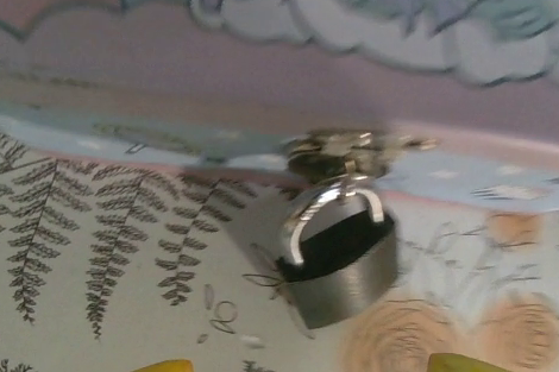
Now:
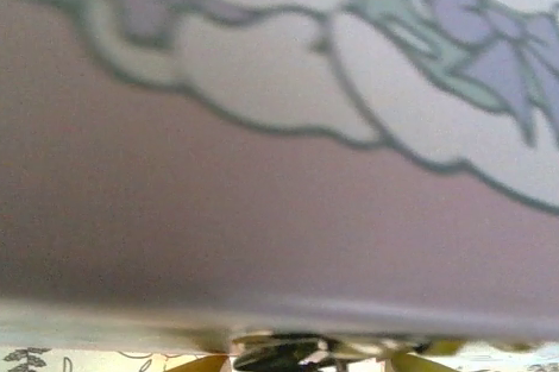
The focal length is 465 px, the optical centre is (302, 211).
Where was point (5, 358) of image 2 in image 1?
[159, 284]
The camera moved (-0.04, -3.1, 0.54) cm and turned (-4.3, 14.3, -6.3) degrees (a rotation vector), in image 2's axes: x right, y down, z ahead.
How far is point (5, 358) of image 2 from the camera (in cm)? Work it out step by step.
Same point in image 1: (159, 284)
Lens distortion: small
With the camera's turn undone = (159, 284) rotated by (4.3, -14.3, 6.3) degrees = (14, 230)
Disparity in y = 230 - 358 = -128 px
Pixels from centre = 230 - 211 = 19 px
Depth = (focal length * move down - pixels from centre * move ahead) / disparity = (465 * (-3.1) - 19 * 0.54) / (-128) = (-1441.5 - 10.26) / (-128) = -1451.76 / (-128) = 11.3 cm
